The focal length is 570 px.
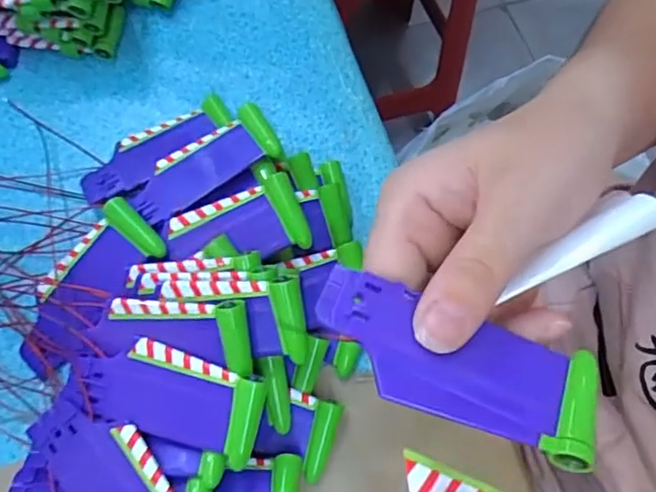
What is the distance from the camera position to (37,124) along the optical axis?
0.328 meters

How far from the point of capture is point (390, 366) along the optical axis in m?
0.168

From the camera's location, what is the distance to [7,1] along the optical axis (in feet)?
0.999

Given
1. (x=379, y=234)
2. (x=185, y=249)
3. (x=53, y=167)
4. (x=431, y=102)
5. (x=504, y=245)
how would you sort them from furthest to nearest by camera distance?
1. (x=431, y=102)
2. (x=53, y=167)
3. (x=185, y=249)
4. (x=379, y=234)
5. (x=504, y=245)

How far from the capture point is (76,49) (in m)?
0.340

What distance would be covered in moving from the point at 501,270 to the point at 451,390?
39mm

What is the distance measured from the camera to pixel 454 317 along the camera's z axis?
0.169 meters

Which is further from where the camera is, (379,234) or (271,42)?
(271,42)

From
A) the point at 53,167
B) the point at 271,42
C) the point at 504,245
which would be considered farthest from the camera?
the point at 271,42

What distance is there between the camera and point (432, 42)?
4.378 feet

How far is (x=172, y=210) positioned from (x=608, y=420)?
0.906 feet

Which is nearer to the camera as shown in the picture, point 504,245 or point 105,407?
point 504,245

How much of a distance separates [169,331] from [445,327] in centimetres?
13.1

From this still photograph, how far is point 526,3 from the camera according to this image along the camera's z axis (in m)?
1.327

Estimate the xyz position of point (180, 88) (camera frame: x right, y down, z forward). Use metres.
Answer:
(-0.087, -0.093, 0.342)

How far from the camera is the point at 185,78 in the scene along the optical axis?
0.345m

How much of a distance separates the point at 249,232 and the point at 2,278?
0.130 metres

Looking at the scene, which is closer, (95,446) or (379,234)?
(379,234)

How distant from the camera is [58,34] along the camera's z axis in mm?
330

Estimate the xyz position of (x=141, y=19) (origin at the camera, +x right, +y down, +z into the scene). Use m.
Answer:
(-0.117, -0.142, 0.363)

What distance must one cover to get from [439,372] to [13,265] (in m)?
0.232

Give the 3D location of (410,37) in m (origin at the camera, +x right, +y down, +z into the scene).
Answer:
(0.189, -0.478, 1.320)
